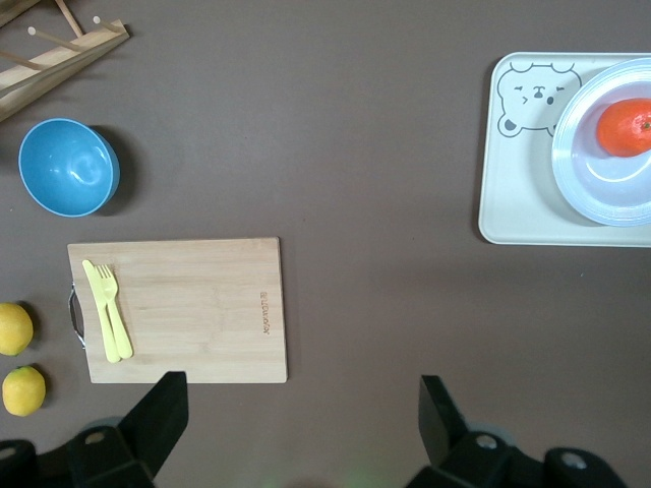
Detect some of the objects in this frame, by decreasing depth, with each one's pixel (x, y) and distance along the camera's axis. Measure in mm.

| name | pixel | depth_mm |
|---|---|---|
| yellow knife | [111, 353] | 630 |
| yellow lemon | [23, 389] | 627 |
| wooden cutting board | [211, 311] | 618 |
| yellow fork | [108, 281] | 611 |
| yellow lemon | [16, 330] | 606 |
| blue bowl | [66, 166] | 580 |
| white tray | [522, 202] | 577 |
| clear plastic plate | [606, 189] | 568 |
| wooden rack | [23, 83] | 550 |
| orange fruit | [624, 129] | 510 |

